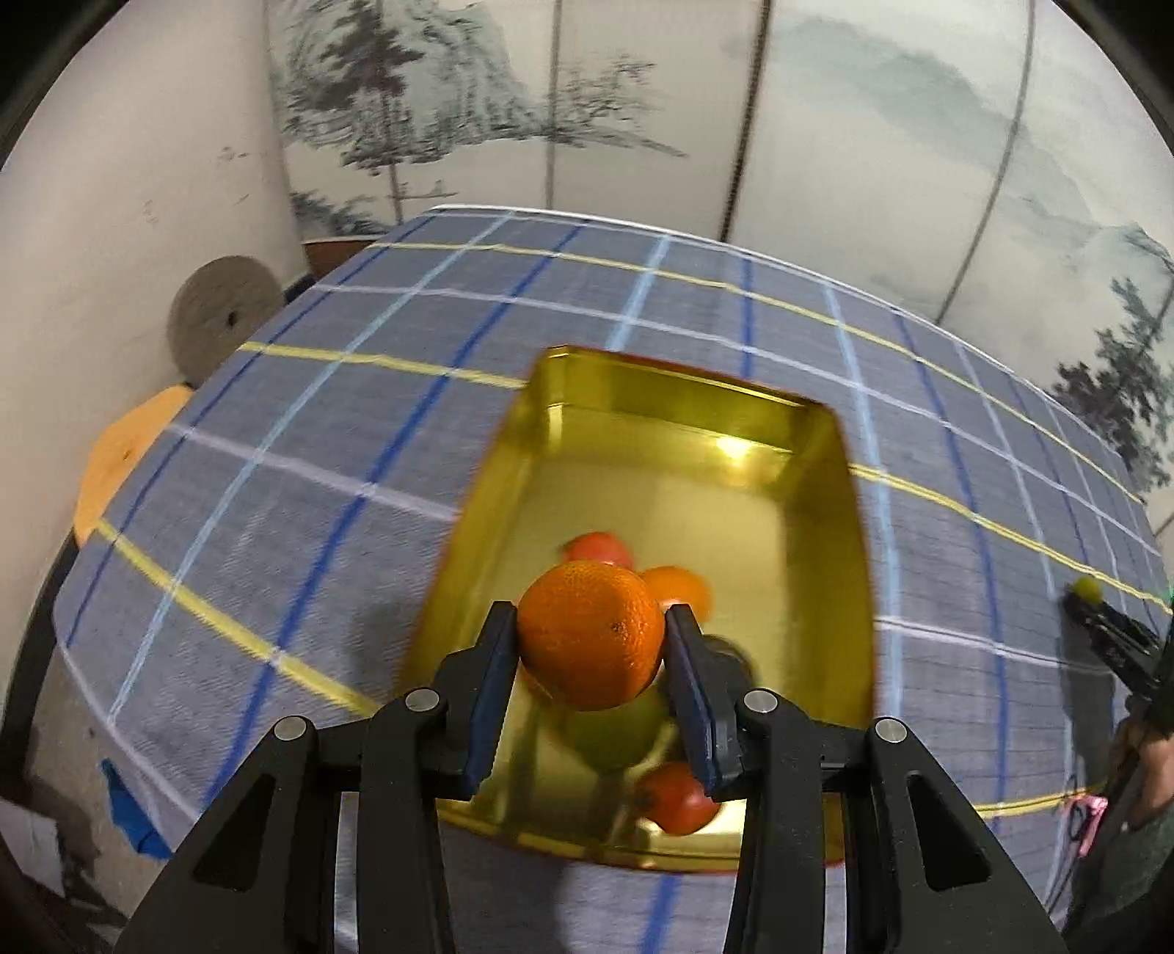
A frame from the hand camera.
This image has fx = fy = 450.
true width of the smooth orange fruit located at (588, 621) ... 3.5 centimeters
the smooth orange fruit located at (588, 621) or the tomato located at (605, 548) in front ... the smooth orange fruit
